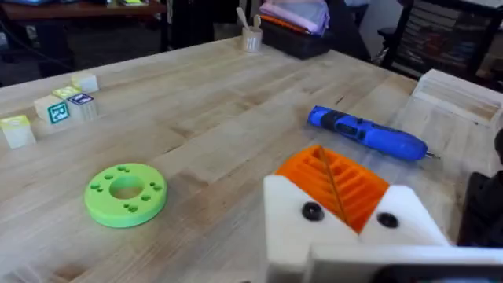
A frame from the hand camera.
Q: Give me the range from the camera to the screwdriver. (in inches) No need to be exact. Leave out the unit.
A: 19
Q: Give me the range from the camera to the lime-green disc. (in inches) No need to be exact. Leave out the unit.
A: 14
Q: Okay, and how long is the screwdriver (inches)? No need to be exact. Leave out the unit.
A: 10
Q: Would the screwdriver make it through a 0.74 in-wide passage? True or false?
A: False.
